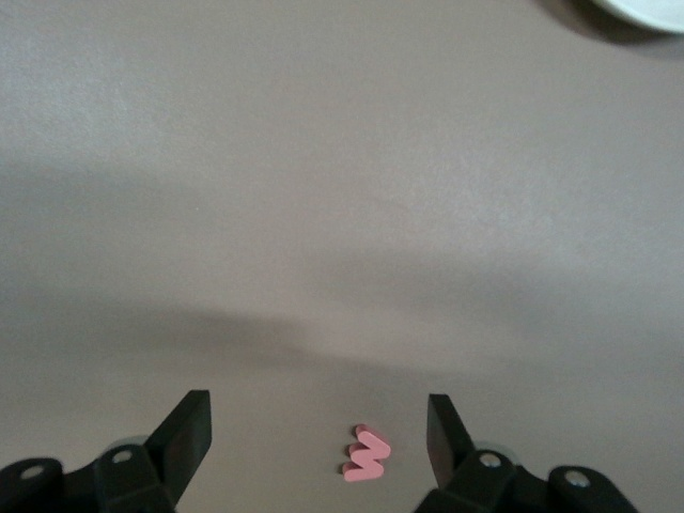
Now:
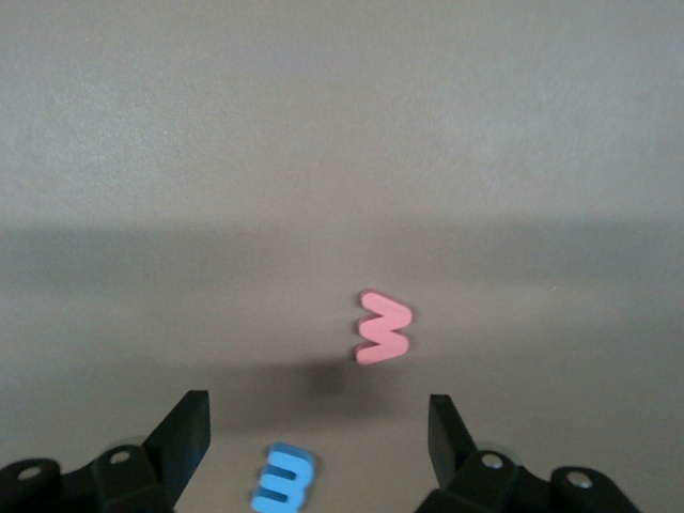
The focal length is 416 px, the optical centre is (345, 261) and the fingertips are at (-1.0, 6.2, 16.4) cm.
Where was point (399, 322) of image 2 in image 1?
[381, 454]
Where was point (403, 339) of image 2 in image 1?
[381, 467]
